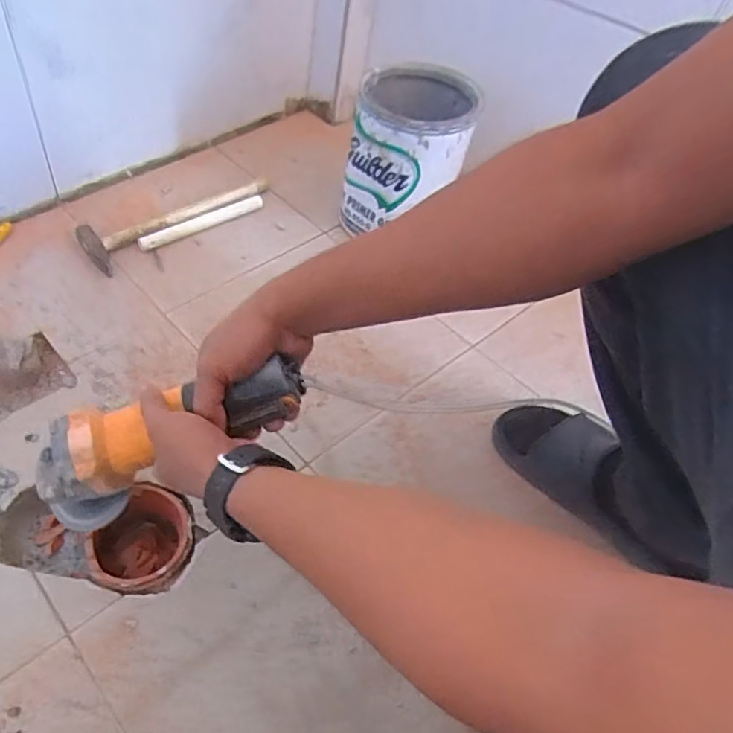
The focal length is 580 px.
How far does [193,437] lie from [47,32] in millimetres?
699

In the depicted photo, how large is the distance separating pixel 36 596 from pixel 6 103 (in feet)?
2.36

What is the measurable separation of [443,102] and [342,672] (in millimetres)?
783

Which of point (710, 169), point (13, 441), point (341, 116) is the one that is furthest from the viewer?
point (341, 116)

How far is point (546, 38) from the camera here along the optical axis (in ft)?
2.97

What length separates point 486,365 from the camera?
80.4cm

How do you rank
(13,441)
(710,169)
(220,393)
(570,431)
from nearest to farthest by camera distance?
(710,169)
(220,393)
(13,441)
(570,431)

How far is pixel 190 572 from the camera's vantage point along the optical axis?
0.54 metres

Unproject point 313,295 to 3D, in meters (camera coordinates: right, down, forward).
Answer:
(-0.043, -0.052, 0.432)

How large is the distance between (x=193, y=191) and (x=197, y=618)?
74.4 centimetres

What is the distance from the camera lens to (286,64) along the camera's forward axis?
3.532 feet

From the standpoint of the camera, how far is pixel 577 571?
0.25 meters

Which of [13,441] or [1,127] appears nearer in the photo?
[13,441]

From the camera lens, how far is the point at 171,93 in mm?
979

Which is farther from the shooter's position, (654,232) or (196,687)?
(196,687)

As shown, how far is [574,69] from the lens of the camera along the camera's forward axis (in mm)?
894

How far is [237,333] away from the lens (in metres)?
0.43

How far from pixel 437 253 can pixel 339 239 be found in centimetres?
58.2

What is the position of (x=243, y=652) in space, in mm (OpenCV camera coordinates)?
(-116, 266, 508)

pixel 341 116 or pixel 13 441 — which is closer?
pixel 13 441

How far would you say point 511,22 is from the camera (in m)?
0.91

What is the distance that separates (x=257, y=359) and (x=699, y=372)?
0.971 ft

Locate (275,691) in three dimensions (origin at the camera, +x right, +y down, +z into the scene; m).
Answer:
(-0.084, 0.293, 0.493)
